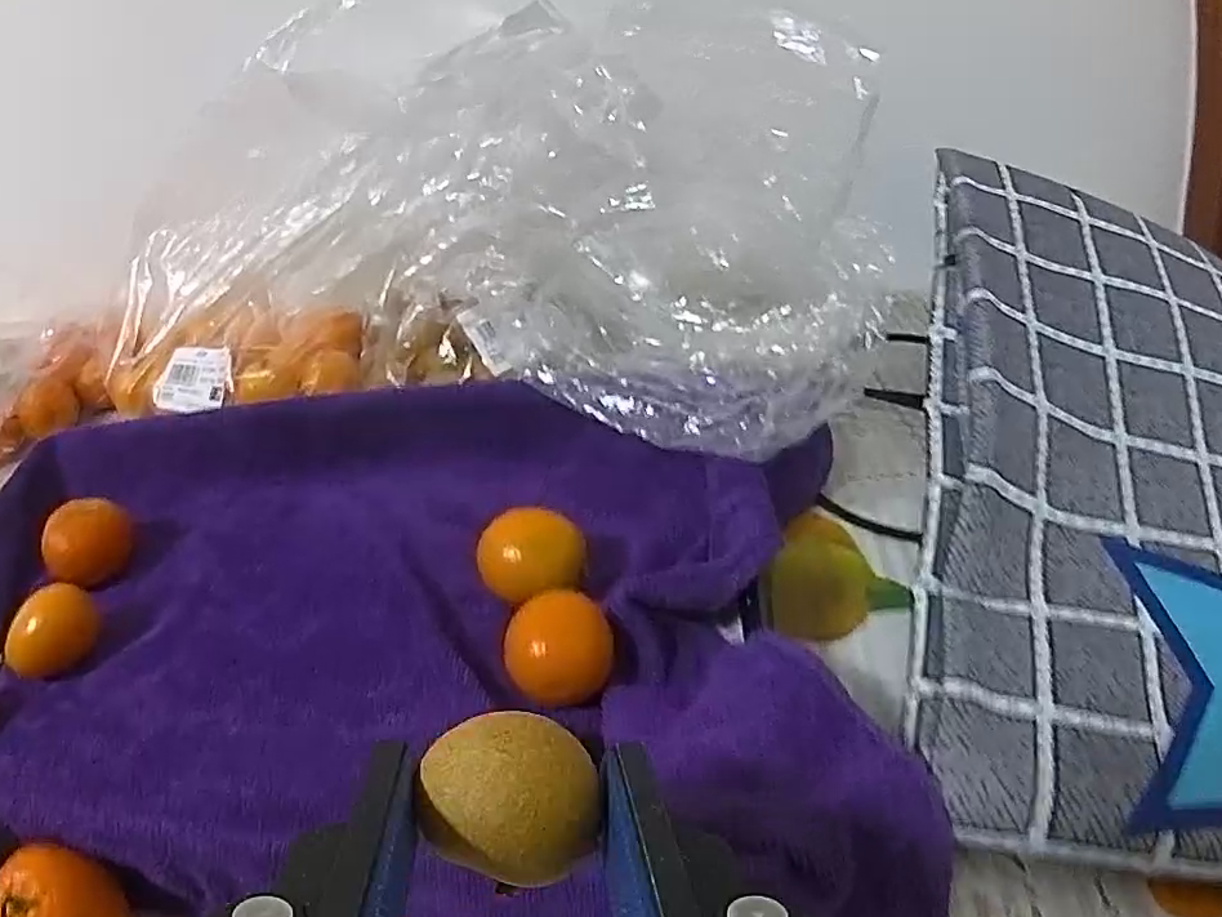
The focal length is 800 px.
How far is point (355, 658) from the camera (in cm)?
25.7
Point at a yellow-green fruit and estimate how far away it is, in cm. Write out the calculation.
Location: (511, 793)
Edge pixels: (509, 711), (509, 885)
Apparent span = 885 − 711 = 174 px
Physical span ≈ 2.5 cm
Distance = focal length × physical span / apparent span = 800 × 2.5 / 174 = 11.5 cm
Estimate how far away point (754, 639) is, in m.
0.20
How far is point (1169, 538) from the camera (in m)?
0.21
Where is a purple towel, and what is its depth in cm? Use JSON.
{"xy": [297, 613], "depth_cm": 27.9}
